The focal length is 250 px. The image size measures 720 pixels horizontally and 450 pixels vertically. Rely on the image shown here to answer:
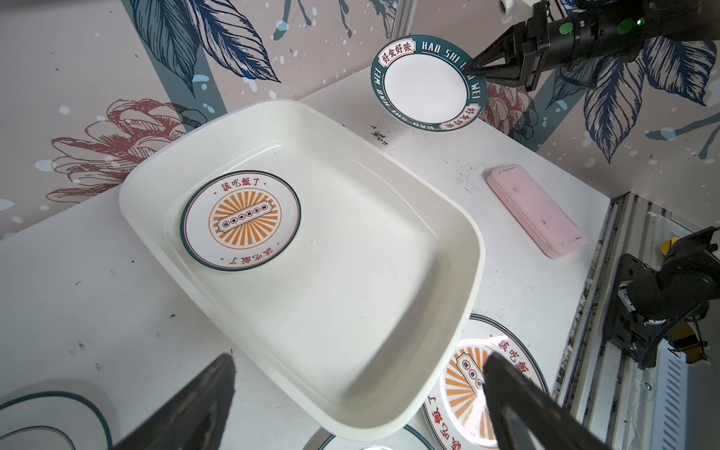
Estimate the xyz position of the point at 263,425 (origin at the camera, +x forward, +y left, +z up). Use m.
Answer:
(0.295, 0.111, -0.224)

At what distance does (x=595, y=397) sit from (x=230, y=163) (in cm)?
67.4

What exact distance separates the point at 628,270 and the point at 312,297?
0.58 metres

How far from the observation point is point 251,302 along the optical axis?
0.36 metres

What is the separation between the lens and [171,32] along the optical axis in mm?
394

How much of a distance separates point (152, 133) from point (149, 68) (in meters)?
0.10

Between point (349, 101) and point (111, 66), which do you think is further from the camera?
point (349, 101)

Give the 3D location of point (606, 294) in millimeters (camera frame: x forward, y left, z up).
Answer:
(449, -441, -124)

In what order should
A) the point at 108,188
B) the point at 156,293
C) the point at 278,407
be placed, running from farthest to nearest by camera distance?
the point at 108,188 → the point at 156,293 → the point at 278,407

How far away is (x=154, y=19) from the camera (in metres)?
0.37

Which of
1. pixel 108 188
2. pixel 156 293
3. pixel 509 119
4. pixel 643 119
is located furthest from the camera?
pixel 509 119

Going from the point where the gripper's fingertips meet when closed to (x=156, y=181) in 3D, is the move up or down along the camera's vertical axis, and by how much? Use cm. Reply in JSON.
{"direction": "up", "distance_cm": 10.3}

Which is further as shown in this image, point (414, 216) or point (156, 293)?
point (414, 216)

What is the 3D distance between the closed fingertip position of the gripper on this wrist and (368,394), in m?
0.27

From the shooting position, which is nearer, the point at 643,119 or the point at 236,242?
the point at 236,242

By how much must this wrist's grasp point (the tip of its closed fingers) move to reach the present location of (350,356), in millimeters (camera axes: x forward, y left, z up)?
(247, 10, -122)

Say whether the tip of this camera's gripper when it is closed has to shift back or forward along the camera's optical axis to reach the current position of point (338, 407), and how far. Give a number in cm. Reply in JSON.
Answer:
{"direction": "forward", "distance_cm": 20.9}

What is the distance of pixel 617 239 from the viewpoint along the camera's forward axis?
20.92 inches

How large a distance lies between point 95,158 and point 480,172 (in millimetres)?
723

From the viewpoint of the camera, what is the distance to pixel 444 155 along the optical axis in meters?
0.59

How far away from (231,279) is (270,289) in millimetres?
59

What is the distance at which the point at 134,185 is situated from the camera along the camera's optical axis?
0.34 metres

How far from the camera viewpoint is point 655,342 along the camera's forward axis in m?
0.40

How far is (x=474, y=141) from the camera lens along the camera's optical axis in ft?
2.10

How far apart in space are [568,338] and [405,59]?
0.51 meters

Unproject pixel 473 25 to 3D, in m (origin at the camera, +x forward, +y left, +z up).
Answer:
(0.644, -0.293, 0.461)

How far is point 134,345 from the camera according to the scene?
32.0cm
